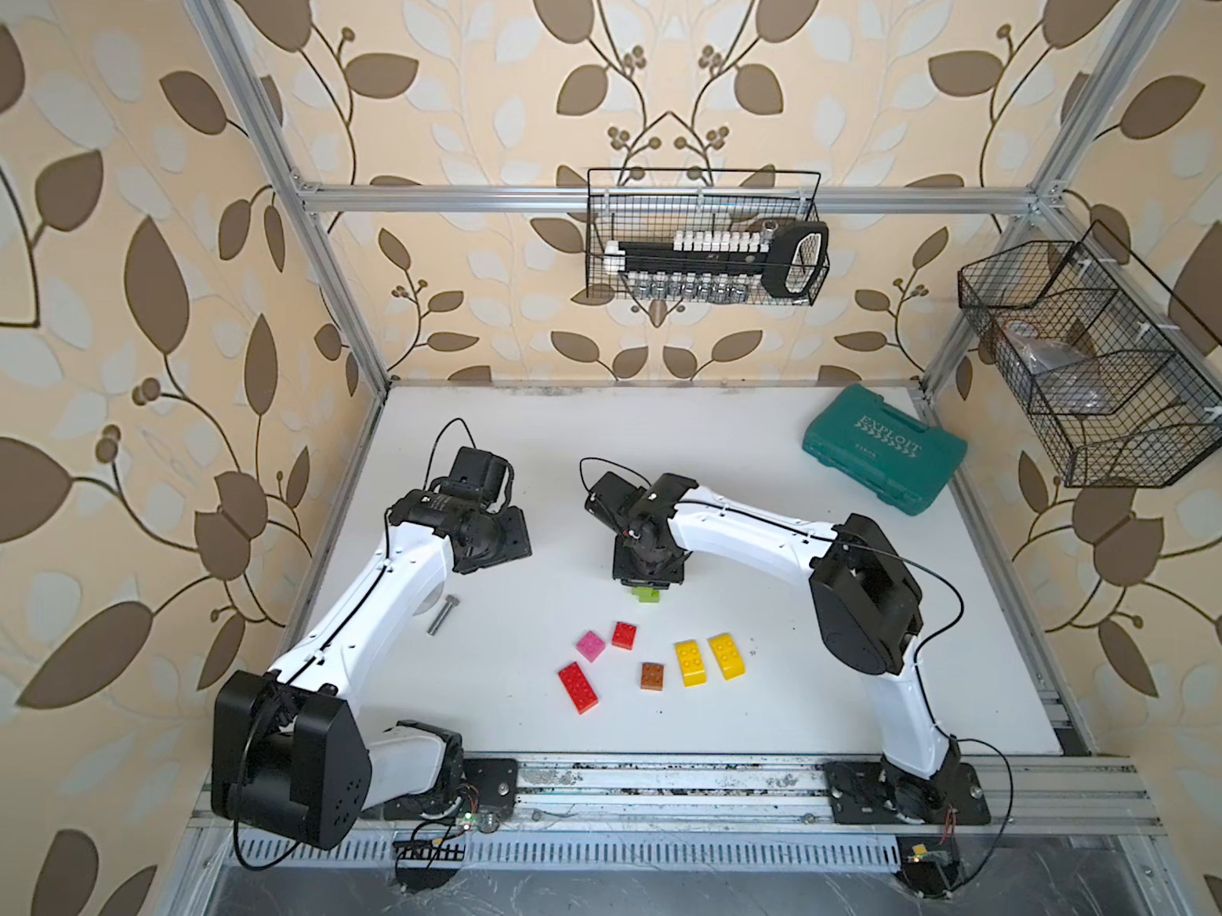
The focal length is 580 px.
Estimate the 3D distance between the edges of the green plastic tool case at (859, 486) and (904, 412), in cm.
19.1
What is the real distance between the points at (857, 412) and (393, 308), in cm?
92.4
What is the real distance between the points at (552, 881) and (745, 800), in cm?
26.0
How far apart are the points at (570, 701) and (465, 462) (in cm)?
39.7
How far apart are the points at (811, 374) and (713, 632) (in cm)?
62.5
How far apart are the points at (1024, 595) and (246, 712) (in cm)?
111.6
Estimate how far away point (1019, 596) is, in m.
0.976
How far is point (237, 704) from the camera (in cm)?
40.8
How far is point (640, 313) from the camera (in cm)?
112.6
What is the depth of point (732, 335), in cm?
116.4
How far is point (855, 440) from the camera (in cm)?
107.2
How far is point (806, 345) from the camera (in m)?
1.185
